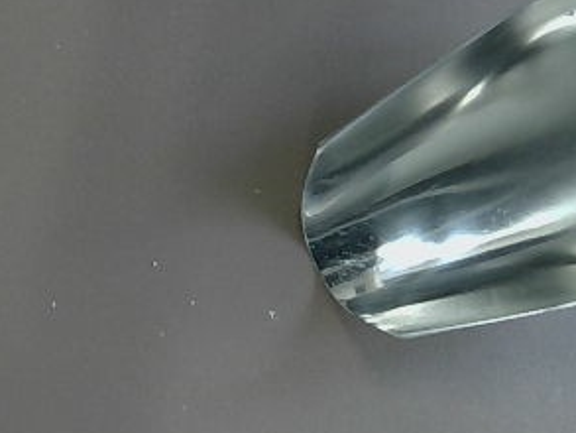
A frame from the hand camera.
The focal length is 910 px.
camera to the spot at pixel (368,40) distance pls
Answer in m. Roughly is fine.

0.33

camera to the spot at pixel (124,388) distance pls
Answer in m. Roughly is fine.

0.31

camera to the spot at pixel (227,142) distance pls
Answer in m. Roughly is fine.

0.32

